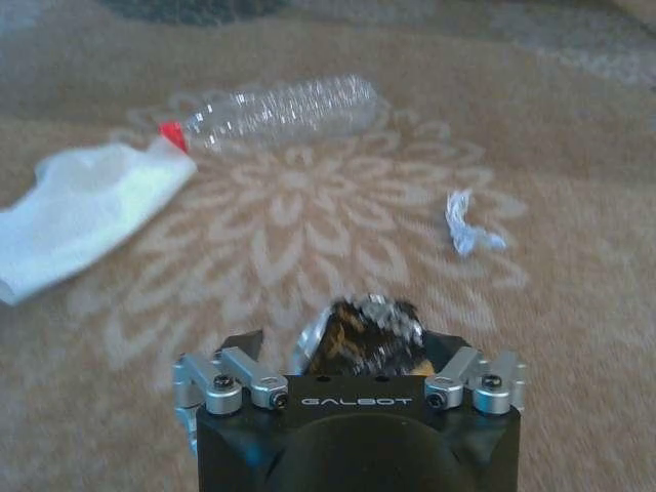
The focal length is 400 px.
Q: Please report the distance between the lens and the small crumpled white scrap at pixel [464, 234]. I need it in centimetres. Reply in plain English.
A: Estimated at 35.2 cm.
Q: Of the red cap at pixel [174, 135] and the white paper wad at pixel [87, 210], which has the smaller depth? Reply in plain English.
A: Looks like the white paper wad.
Q: How far back from the lens is the surface at [242, 192] (centimetres)? Reply in plain English.
A: The camera is 38.3 cm from the surface at [242, 192].
